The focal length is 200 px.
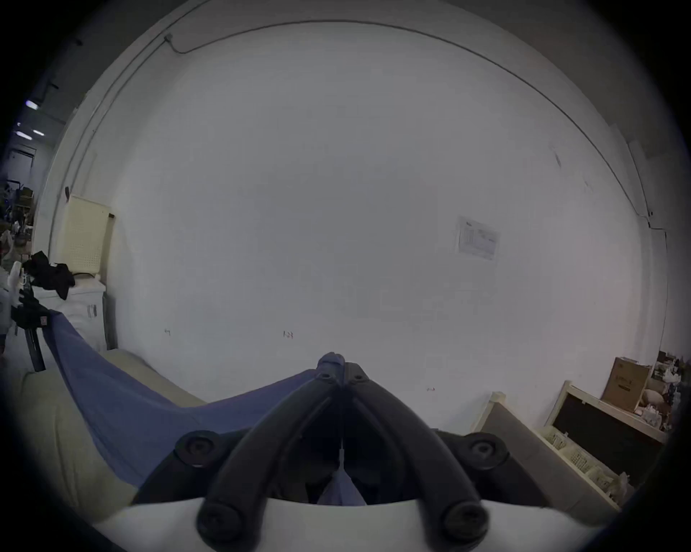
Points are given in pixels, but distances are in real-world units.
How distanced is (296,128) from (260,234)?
1.633 feet

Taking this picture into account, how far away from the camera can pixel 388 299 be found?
28.47 inches

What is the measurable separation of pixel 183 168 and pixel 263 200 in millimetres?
573

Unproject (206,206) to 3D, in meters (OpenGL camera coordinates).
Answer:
(-0.611, 0.309, -0.734)

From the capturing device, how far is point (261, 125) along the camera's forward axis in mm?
730

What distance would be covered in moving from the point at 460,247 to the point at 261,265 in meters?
0.77

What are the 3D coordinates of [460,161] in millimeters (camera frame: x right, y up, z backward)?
(508, 511, -720)

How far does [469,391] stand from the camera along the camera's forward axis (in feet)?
2.33

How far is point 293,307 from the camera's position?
2.383 feet

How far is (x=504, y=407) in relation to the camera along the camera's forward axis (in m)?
0.58

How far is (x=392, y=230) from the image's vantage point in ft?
2.38

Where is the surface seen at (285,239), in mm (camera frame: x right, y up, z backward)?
(-221, 138, -729)

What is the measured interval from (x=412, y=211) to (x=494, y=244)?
399 mm

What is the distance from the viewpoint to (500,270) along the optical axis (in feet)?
2.35

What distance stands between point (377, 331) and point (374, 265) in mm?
242

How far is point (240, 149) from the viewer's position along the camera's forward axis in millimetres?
732

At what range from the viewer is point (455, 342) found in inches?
28.23

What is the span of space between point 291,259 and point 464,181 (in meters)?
0.78
